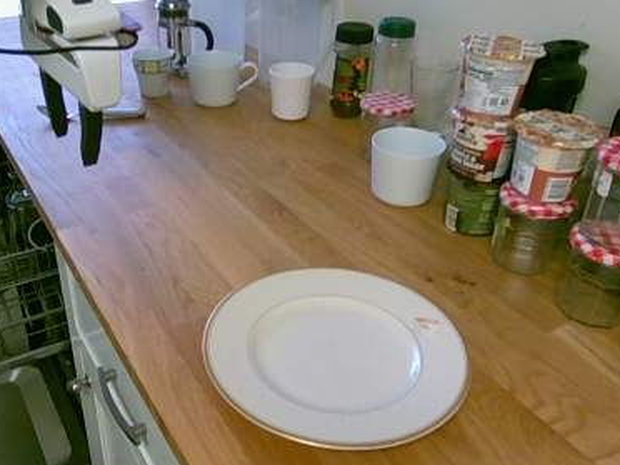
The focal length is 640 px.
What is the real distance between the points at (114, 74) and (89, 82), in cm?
2.9
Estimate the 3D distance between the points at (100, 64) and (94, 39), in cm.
2.6
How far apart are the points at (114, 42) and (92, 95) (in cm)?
6.0
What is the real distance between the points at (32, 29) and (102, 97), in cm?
16.4
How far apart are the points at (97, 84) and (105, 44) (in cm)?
4.2
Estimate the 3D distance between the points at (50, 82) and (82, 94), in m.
0.121
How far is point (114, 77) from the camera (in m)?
0.677
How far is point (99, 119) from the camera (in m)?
0.741
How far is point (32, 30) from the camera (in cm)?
75.8
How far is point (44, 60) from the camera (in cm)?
75.6
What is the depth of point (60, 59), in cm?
71.2
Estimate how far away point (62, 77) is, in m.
0.725
